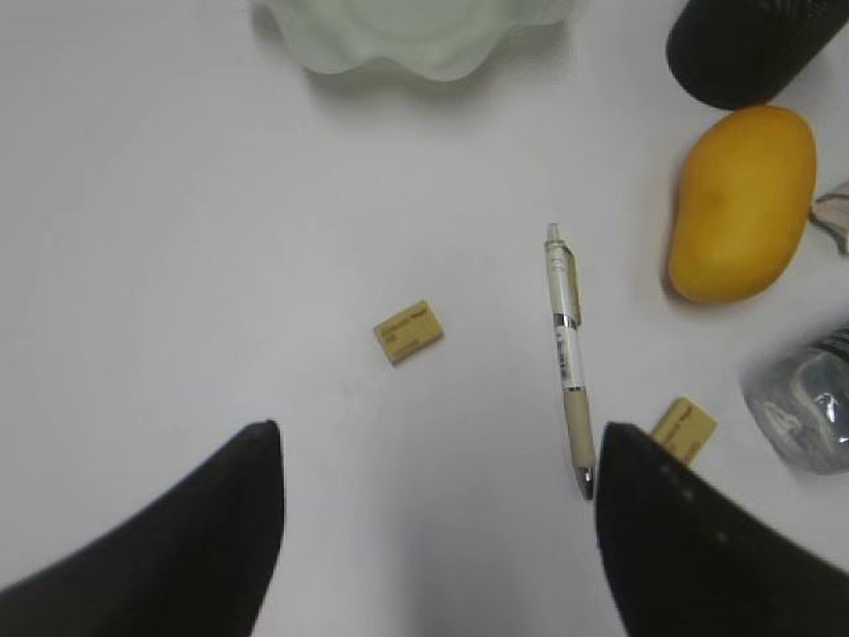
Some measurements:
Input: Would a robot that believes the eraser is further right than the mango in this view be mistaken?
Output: yes
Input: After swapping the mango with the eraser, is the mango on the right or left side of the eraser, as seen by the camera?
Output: left
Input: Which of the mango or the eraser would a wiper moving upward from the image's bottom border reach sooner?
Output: the eraser
